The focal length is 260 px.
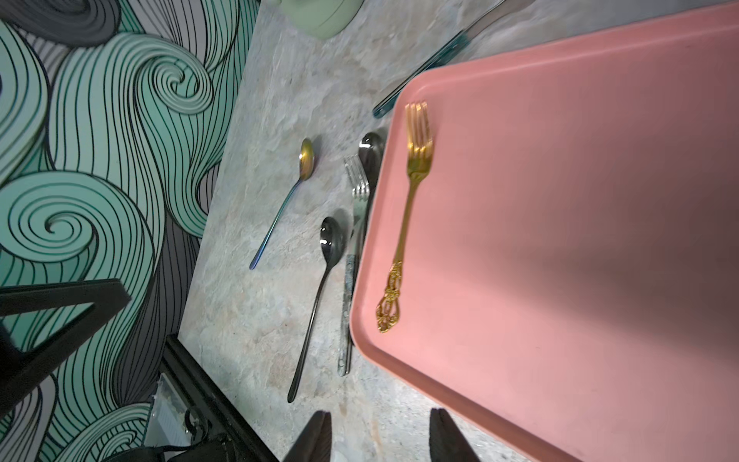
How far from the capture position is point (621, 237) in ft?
0.51

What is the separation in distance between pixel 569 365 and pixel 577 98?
16.4 centimetres

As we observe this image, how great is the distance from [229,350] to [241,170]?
0.884 ft

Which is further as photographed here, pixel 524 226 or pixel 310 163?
pixel 310 163

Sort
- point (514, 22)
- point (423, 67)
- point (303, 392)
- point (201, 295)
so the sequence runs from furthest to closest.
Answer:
point (201, 295) → point (303, 392) → point (423, 67) → point (514, 22)

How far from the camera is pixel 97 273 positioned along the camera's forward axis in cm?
44.6

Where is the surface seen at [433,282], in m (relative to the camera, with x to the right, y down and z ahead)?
(0.051, 0.041, 0.220)

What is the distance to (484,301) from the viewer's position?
0.20 metres

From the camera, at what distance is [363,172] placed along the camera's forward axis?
0.27 m

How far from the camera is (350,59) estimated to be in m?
0.30

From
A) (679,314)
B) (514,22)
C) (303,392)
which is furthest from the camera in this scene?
(303,392)

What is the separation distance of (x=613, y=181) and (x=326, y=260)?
24.5 cm

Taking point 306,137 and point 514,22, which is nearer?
point 514,22

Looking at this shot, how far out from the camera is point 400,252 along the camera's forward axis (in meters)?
0.24

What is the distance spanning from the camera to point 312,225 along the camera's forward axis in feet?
1.02

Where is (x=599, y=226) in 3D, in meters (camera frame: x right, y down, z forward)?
(0.141, -0.002, 0.162)

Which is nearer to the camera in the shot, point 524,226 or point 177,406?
point 524,226

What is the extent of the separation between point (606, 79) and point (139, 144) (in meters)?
0.64

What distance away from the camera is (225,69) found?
1.755 ft

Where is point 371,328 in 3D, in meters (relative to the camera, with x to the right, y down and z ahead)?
(-0.003, 0.091, 0.256)

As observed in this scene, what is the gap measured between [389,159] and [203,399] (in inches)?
18.07

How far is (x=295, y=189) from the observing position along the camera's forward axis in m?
0.33

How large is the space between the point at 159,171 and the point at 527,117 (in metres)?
0.60
